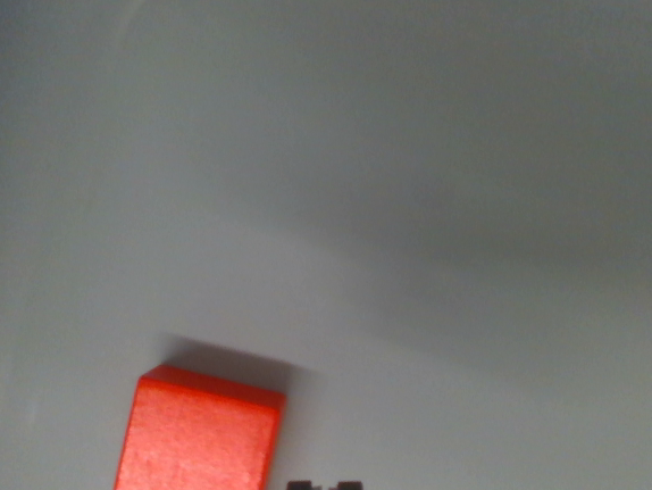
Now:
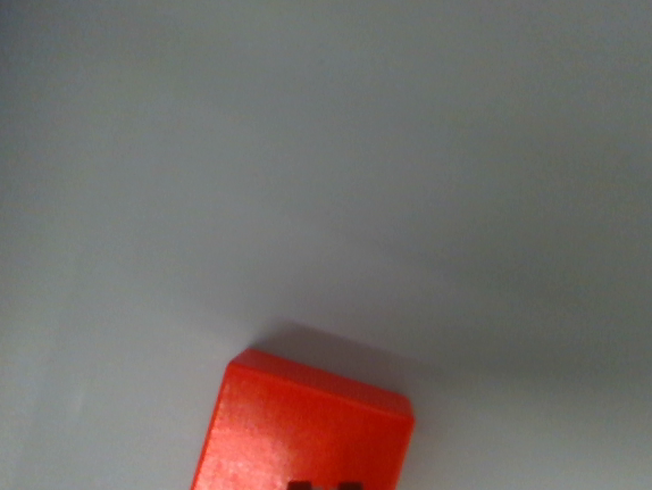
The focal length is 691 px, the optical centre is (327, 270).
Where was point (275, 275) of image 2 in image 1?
[178, 307]
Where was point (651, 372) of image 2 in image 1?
[464, 364]
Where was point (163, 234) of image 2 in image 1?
[89, 280]
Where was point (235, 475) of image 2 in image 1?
[149, 461]
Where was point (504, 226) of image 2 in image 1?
[349, 260]
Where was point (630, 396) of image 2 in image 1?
[450, 383]
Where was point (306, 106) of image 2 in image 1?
[193, 176]
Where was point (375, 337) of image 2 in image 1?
[258, 349]
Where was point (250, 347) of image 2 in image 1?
[162, 363]
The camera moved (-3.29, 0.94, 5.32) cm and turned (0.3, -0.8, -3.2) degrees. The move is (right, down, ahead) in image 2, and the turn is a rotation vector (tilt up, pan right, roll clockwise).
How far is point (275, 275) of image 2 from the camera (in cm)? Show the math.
Same point in image 1: (178, 307)
Lens distortion: small
Corrected for the turn = (178, 307) rotated by (-0.3, 0.8, 3.2) degrees = (186, 302)
Disparity in x = 186 - 275 = -89 px
Pixels from centre = 186 - 327 = -141 px
Depth = (focal length * move right - pixels from centre * move ahead) / disparity = (691 * (-3.29) - (-141) * 5.32) / (-89) = (-2273.39 - (-750.12)) / (-89) = -1523.27 / (-89) = 17.1 cm
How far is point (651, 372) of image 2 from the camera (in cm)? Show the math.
Same point in image 1: (464, 364)
Lens distortion: small
Corrected for the turn = (464, 364) rotated by (-0.3, 0.8, 3.2) degrees = (469, 376)
Disparity in x = 469 - 651 = -182 px
Pixels from centre = 469 - 327 = 142 px
Depth = (focal length * move right - pixels from centre * move ahead) / disparity = (691 * (-3.29) - 142 * 5.32) / (-182) = (-2273.39 - 755.44) / (-182) = -3028.83 / (-182) = 16.6 cm
